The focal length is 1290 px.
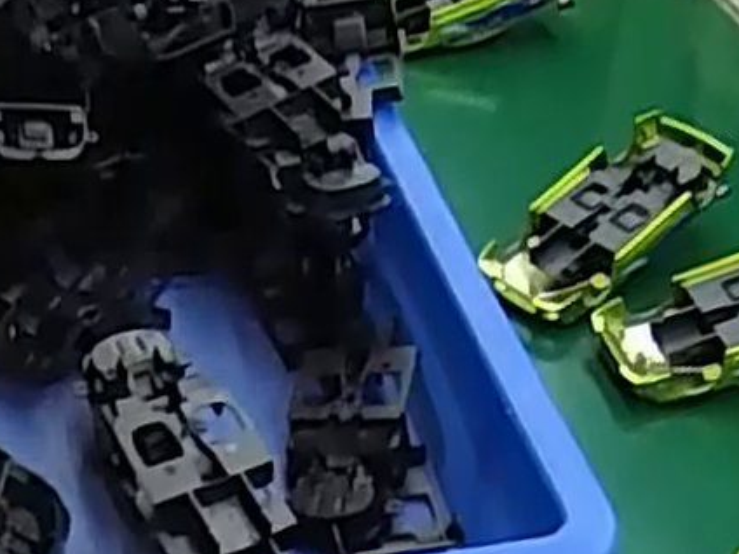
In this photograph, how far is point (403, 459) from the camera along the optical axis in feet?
1.499

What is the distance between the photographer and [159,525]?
426 millimetres

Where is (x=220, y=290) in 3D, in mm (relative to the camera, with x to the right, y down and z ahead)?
(-62, 6, 540)

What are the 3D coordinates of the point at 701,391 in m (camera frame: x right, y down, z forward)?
(0.139, 0.048, 0.541)

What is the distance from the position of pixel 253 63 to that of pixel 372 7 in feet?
0.238

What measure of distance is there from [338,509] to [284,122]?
0.150 metres

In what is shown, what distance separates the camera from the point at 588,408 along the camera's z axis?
54.8 centimetres

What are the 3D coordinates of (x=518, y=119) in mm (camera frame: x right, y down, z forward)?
(97, -102, 848)

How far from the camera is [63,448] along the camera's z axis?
470 mm

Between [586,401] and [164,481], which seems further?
[586,401]

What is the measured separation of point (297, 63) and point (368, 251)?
0.264ft

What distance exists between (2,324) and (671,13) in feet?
2.026

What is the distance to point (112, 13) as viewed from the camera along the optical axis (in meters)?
0.562

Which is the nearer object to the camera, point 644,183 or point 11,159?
point 11,159

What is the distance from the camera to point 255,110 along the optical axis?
512 millimetres

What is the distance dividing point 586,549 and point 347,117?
0.231 metres

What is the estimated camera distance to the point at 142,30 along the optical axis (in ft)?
1.874

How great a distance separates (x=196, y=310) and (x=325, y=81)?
10.7cm

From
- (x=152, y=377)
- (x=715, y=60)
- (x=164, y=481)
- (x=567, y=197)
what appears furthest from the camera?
(x=715, y=60)

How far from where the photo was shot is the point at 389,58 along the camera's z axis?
58.0 cm

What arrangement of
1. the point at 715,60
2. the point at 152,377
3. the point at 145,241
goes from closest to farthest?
1. the point at 152,377
2. the point at 145,241
3. the point at 715,60

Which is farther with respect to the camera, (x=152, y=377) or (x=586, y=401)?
(x=586, y=401)

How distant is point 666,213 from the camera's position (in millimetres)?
591
